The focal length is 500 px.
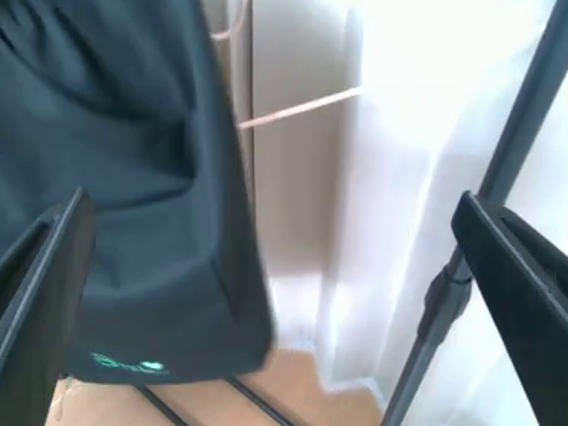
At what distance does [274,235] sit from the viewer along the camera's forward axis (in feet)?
3.578

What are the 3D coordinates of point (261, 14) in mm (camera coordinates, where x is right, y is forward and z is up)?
(-38, 773, 308)

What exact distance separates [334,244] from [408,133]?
0.961ft

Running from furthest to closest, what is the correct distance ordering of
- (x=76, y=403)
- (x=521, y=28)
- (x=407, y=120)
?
1. (x=76, y=403)
2. (x=407, y=120)
3. (x=521, y=28)

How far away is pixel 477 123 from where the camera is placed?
71.4 cm

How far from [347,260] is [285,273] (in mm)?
237

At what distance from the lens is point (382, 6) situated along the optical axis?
0.655m

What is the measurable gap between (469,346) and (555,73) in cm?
74.9

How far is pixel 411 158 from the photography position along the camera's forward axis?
828 mm

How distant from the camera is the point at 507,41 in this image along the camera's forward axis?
2.047 feet

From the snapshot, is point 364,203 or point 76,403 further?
point 76,403

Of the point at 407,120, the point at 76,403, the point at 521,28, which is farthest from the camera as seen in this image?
the point at 76,403

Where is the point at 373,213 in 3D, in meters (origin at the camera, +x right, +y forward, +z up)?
(0.158, 0.903, -0.002)

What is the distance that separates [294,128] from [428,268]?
36.0cm

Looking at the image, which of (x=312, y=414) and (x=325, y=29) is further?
(x=312, y=414)

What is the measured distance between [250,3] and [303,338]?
2.971 feet

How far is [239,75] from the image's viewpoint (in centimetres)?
85.3

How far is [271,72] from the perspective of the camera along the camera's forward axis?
0.839m

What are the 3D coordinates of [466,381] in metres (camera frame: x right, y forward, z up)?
(0.383, 1.058, -0.357)

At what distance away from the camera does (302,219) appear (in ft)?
3.484

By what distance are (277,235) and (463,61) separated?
536mm

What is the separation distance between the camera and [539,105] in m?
0.340

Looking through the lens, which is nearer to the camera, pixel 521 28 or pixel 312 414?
pixel 521 28
